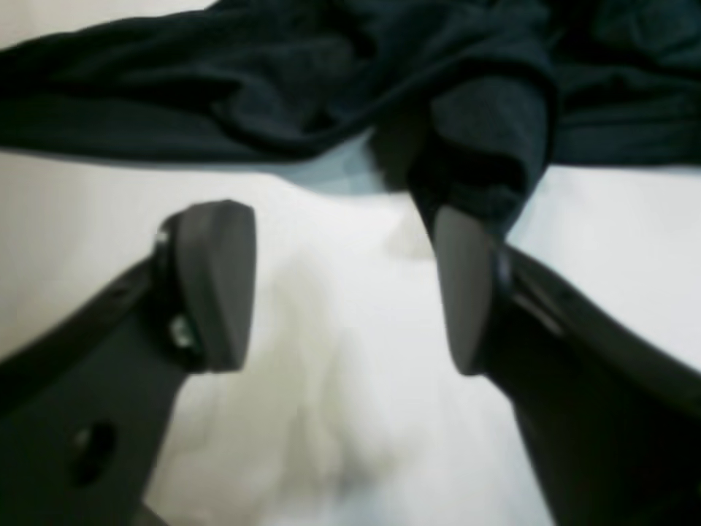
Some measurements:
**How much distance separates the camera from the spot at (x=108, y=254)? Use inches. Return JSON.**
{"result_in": 9.3}

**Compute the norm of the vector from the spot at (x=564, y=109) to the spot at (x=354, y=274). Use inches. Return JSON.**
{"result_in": 5.0}

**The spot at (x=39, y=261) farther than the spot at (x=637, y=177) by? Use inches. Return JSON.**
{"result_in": 2.9}

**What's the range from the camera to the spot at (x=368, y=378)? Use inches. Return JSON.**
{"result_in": 7.0}

